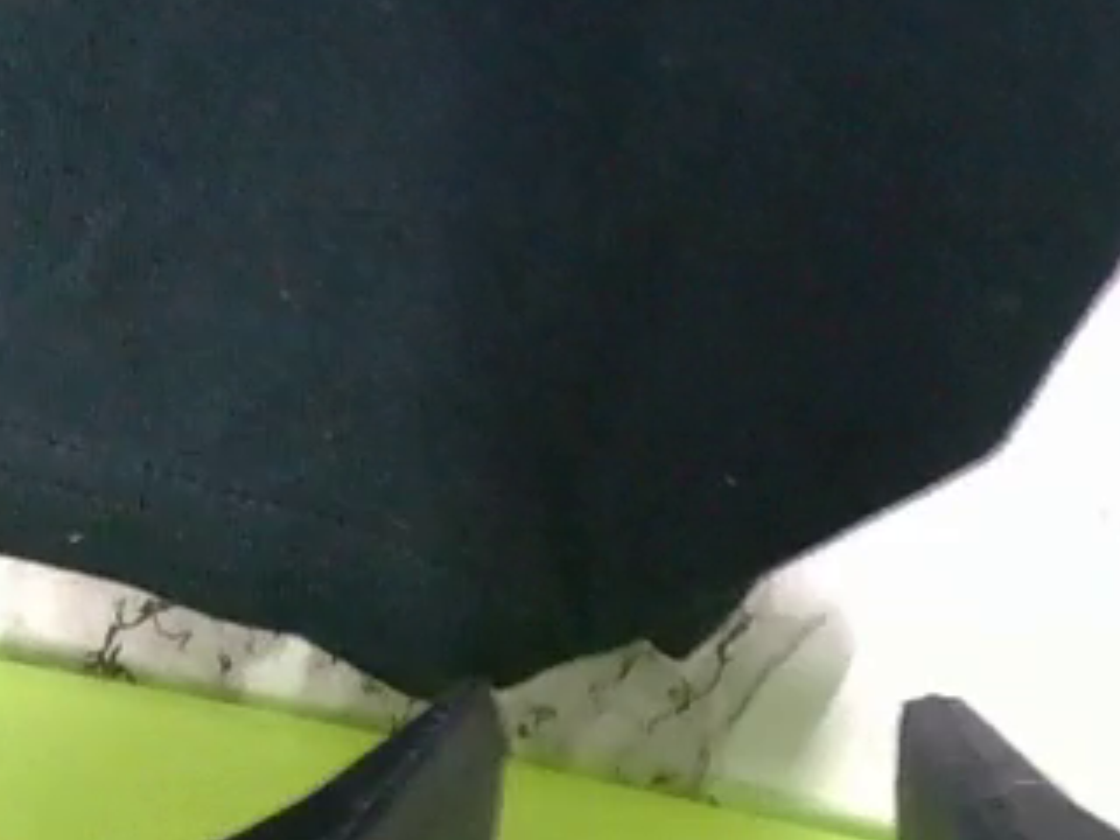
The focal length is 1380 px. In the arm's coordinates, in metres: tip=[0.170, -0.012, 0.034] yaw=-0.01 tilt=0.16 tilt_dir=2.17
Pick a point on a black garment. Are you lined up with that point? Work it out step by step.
Black garment: at (411, 183)
Where the gripper would land: (728, 596)
Gap right in the picture ≈ -0.031 m
Gap up in the picture ≈ 0.052 m
Picture right, in the arm's axes = (cos(yaw), sin(yaw)) = (cos(-0.01), sin(-0.01)) = (1.000, -0.010)
Picture up, in the arm's axes = (-sin(yaw), cos(yaw)) = (0.010, 1.000)
Move = gap right × picture right + gap up × picture up = -0.031 × (1.000, -0.010) + 0.052 × (0.010, 1.000) = (-0.030, 0.052) m
Goal = tip + move = (0.170, -0.012) + (-0.030, 0.052) = (0.140, 0.040) m
Length of the move = √((-0.030)² + 0.052²) = 0.060 m
Lined up (within 0.02 m)? 0.060 ≥ 0.02, so no
